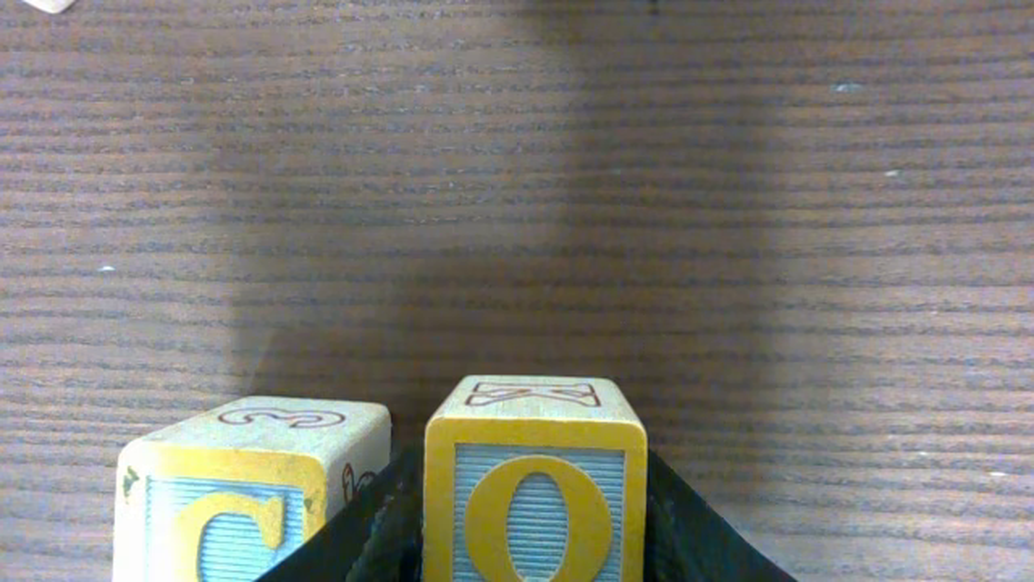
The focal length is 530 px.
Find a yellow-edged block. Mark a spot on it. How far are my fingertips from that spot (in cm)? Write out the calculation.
Where the fingertips would meet: at (516, 477), depth ≈ 9.5 cm
Yellow-edged block: at (537, 438), depth ≈ 7.1 cm
Forward = object depth - fingertip depth = 7.1 - 9.5 = -2.4 cm
Right of the fingertips ≈ 0.3 cm
Down from the fingertips ≈ -1.4 cm
Distance = sqrt(forward^2 + right^2 + down^2) = sqrt((-2.4)^2 + 0.3^2 + (-1.4)^2) = 2.8 cm
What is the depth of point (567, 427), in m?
0.071
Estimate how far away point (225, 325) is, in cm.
10.1
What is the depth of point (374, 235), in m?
0.100
